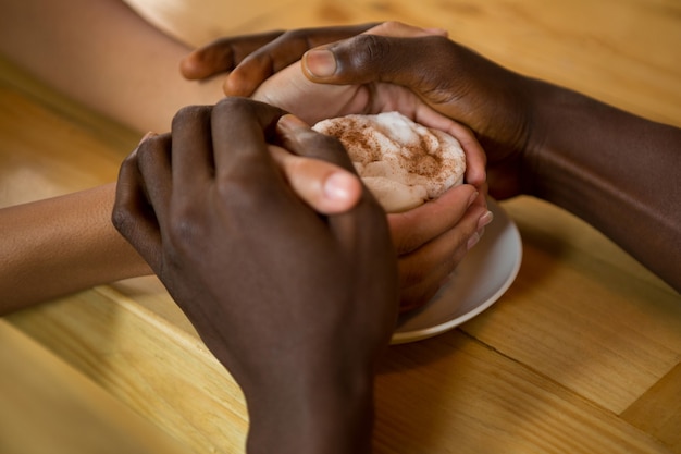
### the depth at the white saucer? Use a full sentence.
The z-distance from the camera to the white saucer is 67.4 centimetres.

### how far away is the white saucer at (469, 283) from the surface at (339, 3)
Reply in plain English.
Straight-line distance, the surface at (339, 3) to the white saucer at (469, 283): 34.5 centimetres.

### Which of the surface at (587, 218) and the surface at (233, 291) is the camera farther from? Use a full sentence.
Given the surface at (587, 218) and the surface at (233, 291), the farther one from the lens is the surface at (587, 218).

